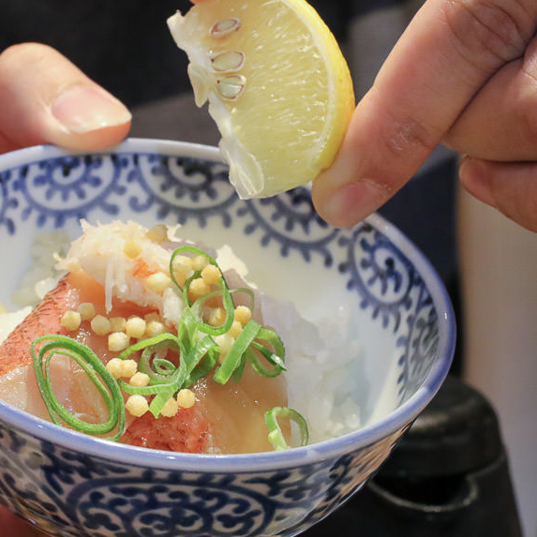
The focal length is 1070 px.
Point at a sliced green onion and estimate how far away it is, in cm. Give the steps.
Pixel: (94, 375)
Endpoints: (38, 337), (120, 436)
Size in pixels = √((120 − 38)² + (436 − 337)²) = 129 px
Real size ≈ 2.5 cm
Distance from the camera = focal length × real size / size in pixels = 1070 × 2.5 / 129 = 20.7 cm
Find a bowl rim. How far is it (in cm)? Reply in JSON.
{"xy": [138, 452], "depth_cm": 17.3}
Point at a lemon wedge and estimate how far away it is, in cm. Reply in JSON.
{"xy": [266, 83], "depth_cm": 22.8}
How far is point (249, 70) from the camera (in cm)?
23.1
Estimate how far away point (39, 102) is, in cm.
27.2
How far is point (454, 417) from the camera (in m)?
0.252
